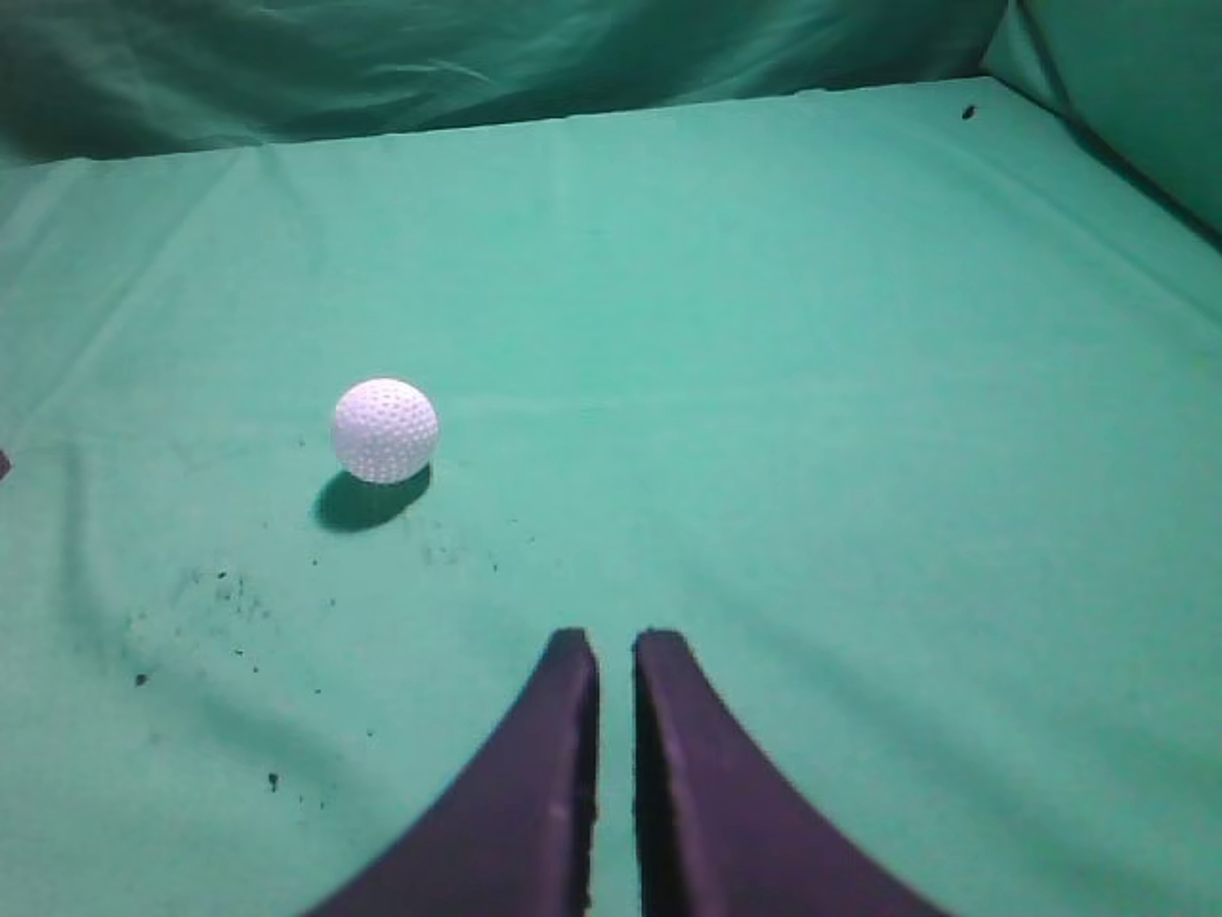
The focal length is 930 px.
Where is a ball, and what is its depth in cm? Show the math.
Pixel: (384, 428)
Opposite edges: (333, 431), (438, 431)
Size in pixels = 438 − 333 = 105 px
Actual size ≈ 3.8 cm
Depth = focal length × actual size ÷ size in pixels = 930 × 3.8 ÷ 105 = 33.7 cm
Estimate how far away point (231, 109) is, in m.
0.690
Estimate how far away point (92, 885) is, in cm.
24.5
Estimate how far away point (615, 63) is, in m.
0.647
